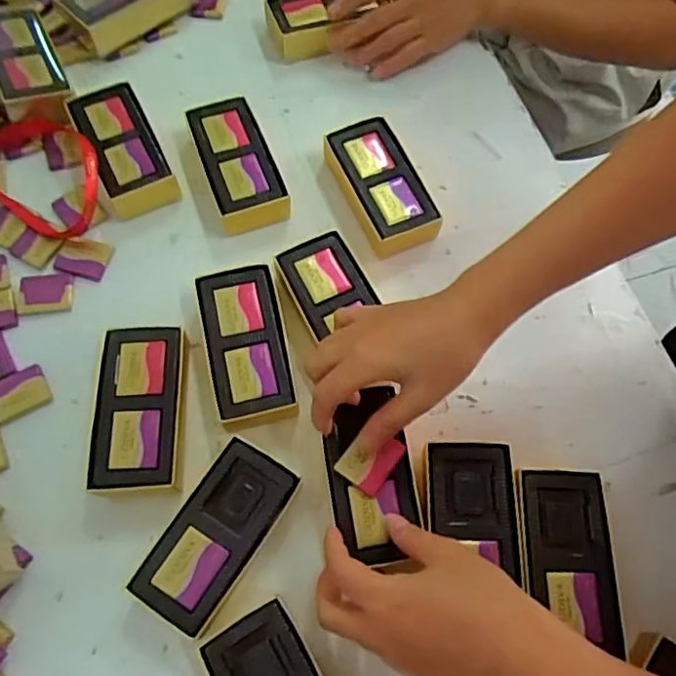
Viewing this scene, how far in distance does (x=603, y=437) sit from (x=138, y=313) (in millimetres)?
363

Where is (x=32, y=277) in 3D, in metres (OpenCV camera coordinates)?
(-0.241, -0.048, 0.463)

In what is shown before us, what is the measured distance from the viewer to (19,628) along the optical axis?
0.370m

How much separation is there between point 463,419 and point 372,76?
332mm

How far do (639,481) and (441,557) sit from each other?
0.188 meters

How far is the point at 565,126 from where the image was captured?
785 mm

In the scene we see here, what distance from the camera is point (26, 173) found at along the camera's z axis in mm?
501

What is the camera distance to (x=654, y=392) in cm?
44.6

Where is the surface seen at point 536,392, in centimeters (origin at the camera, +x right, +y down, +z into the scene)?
(15.0, 4.1, 44.4)

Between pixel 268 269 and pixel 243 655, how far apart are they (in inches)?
10.18

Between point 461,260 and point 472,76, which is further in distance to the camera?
point 472,76

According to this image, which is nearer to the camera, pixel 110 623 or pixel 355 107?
pixel 110 623

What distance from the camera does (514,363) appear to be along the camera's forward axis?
0.451 m

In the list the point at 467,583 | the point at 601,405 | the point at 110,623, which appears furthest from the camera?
the point at 601,405

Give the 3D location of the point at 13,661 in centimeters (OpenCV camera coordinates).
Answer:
(-20.0, 19.9, 36.1)

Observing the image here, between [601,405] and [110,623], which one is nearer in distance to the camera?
[110,623]

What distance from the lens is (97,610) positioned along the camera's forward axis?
1.242 ft

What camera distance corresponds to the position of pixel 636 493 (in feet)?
1.374

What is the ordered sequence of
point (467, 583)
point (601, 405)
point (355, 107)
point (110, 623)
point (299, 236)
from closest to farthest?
point (467, 583)
point (110, 623)
point (601, 405)
point (299, 236)
point (355, 107)

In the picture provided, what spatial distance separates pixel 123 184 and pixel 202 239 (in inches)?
2.90

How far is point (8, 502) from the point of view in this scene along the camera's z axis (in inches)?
15.65

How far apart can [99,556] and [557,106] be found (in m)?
0.734

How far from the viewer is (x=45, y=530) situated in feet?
1.290
